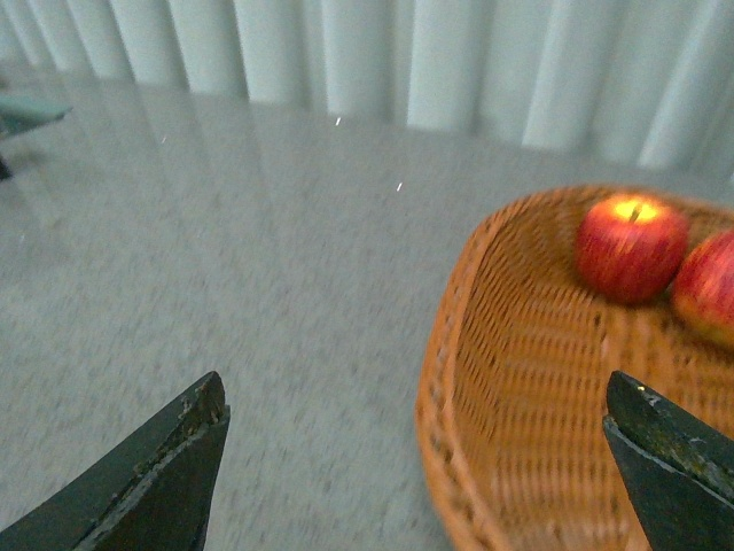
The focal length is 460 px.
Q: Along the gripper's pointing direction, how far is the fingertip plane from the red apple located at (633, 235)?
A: 19.0 centimetres
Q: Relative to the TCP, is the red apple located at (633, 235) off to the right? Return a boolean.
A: True
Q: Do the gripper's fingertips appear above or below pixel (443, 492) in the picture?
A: Above
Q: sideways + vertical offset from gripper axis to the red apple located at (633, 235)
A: Right 16.3 centimetres; down 5.1 centimetres
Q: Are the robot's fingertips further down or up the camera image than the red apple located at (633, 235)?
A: Down
